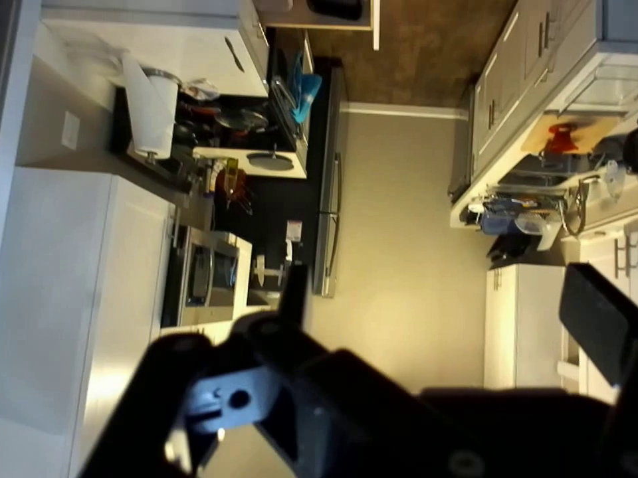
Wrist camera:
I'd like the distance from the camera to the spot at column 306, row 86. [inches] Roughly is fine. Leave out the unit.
117
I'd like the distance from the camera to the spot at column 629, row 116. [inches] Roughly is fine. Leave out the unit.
85
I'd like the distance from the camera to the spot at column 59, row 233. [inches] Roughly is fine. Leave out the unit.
63
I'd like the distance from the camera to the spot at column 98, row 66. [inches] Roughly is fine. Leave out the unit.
83
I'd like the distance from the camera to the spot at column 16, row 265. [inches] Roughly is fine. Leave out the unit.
63
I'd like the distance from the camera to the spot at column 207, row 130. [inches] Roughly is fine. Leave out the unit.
111
